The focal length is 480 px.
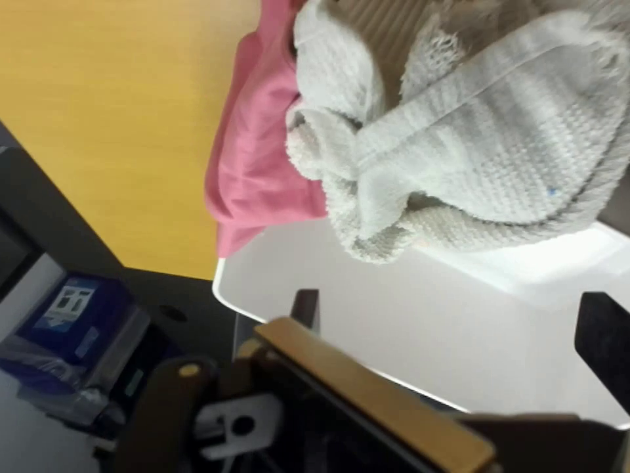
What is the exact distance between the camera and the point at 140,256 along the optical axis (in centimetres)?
87.4

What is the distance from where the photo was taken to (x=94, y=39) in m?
0.505

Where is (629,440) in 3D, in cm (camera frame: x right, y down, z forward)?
(5.3, 3.5, 7.7)

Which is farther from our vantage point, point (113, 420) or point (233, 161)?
point (113, 420)

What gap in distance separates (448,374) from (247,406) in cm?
43.4

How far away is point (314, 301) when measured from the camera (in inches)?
5.66

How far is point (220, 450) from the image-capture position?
4.14 inches

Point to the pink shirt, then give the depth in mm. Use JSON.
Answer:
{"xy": [258, 144], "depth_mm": 291}

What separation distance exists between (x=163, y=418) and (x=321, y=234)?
43.2cm

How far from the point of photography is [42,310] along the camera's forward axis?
3.795 metres

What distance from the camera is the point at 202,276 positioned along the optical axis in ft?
2.800

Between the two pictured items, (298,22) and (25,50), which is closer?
(298,22)

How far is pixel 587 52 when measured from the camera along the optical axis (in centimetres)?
16.9

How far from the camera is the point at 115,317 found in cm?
384.6

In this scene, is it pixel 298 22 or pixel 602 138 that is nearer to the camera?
pixel 602 138

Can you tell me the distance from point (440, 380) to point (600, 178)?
1.157ft

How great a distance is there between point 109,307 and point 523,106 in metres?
4.013

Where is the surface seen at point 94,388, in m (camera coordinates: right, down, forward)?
(-1.610, 1.118, 3.701)

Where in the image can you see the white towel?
(495,132)
